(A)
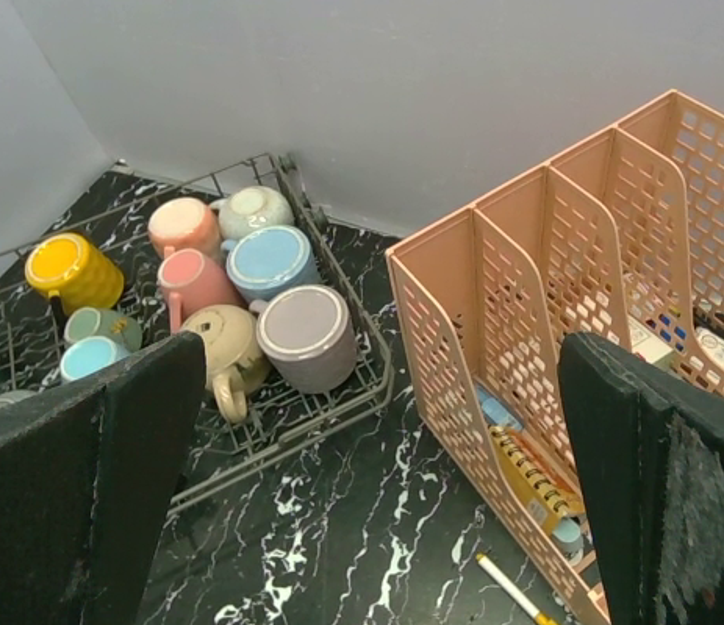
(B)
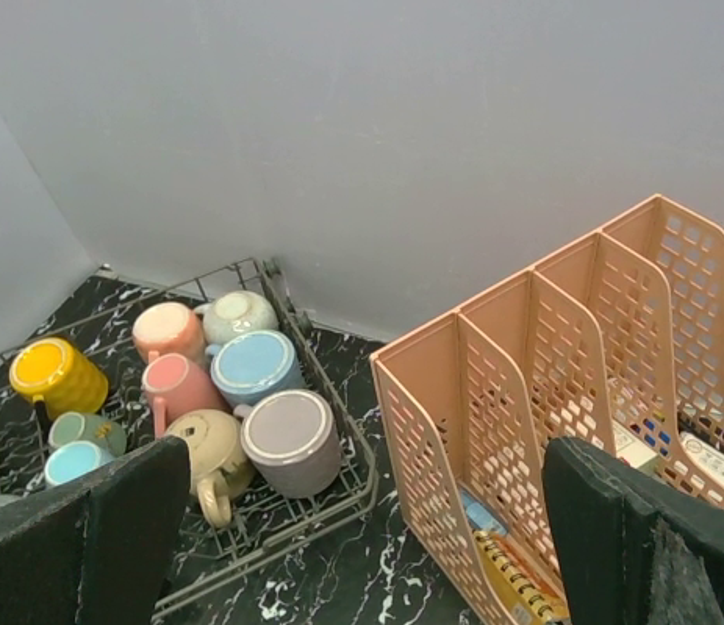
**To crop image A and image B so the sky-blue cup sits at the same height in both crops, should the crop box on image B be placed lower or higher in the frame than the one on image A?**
lower

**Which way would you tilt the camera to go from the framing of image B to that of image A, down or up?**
down

